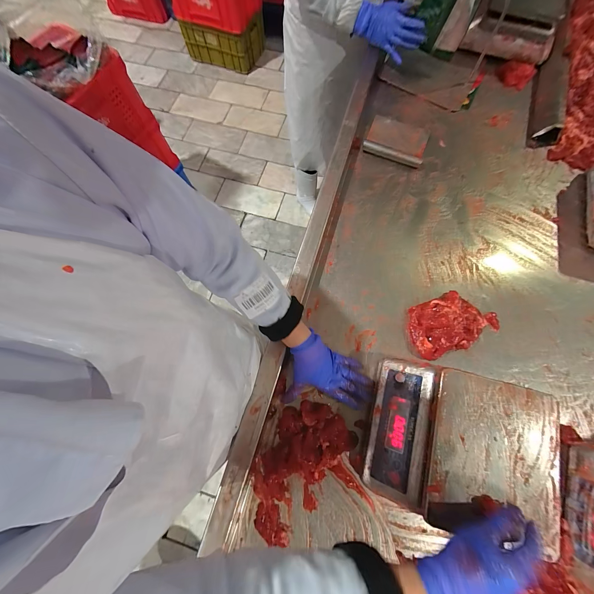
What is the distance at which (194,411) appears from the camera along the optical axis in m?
0.243

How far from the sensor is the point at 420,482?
0.407 metres

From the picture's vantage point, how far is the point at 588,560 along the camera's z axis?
1.354 feet

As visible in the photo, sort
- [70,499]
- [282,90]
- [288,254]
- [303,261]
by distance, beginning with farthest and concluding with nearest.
[282,90]
[288,254]
[303,261]
[70,499]

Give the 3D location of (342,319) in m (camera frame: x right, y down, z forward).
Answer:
(0.095, 0.047, 0.558)

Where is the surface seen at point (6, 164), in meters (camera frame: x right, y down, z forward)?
(-0.141, -0.064, 0.128)

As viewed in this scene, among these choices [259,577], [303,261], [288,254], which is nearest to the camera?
[259,577]

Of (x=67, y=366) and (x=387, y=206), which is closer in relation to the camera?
(x=67, y=366)

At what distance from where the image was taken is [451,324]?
1.703ft

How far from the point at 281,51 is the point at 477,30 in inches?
66.99

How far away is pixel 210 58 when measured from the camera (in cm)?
205.1

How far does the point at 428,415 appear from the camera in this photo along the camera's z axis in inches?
16.91

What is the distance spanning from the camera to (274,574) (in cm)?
25.9

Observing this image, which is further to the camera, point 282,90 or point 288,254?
point 282,90

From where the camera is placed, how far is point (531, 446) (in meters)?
0.397

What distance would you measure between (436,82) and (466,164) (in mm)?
275

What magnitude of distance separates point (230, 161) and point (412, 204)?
4.874ft

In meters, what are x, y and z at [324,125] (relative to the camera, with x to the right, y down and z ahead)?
(0.108, -0.678, 1.044)

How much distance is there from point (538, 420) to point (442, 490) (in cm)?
18.7

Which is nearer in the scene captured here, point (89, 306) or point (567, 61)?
point (89, 306)

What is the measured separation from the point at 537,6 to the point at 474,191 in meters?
0.693

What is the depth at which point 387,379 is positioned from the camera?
19.23 inches

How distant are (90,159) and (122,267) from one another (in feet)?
0.216
